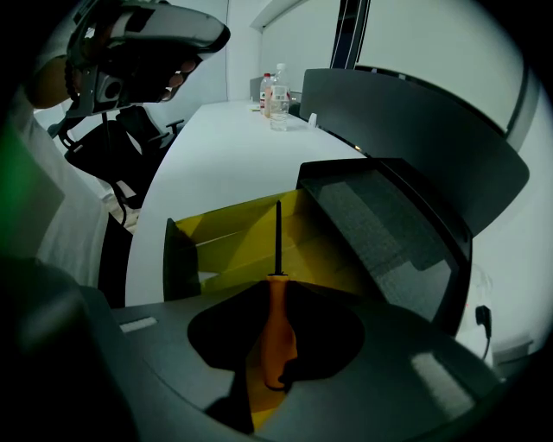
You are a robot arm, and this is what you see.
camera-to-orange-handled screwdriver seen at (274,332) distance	8.6 centimeters
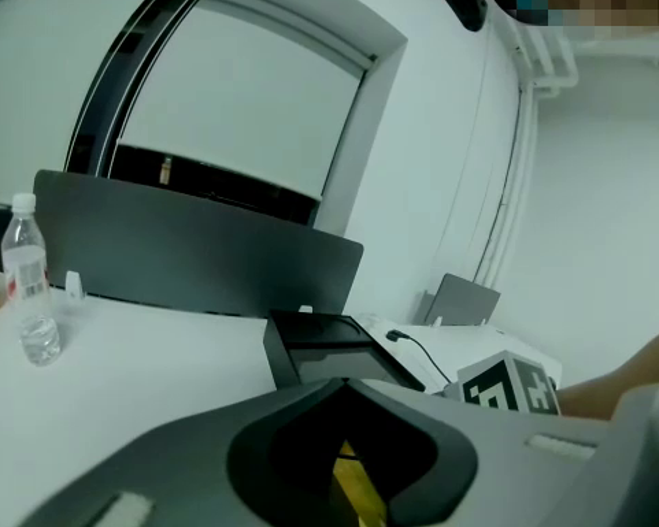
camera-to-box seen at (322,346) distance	34.5 centimeters
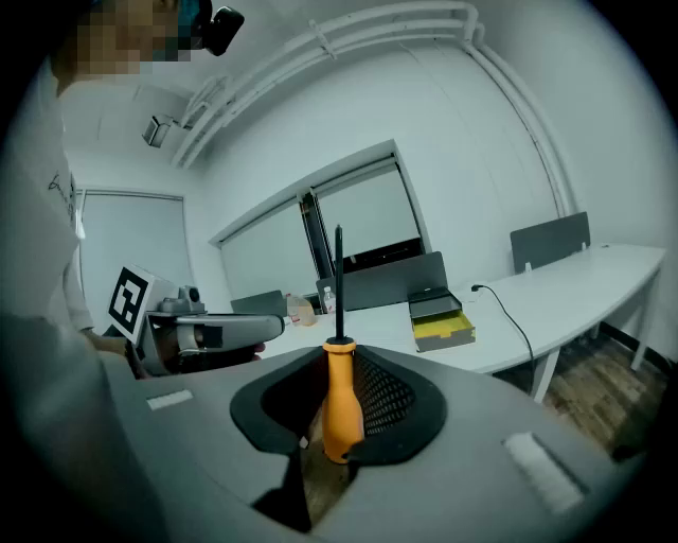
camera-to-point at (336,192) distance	120.9 centimeters
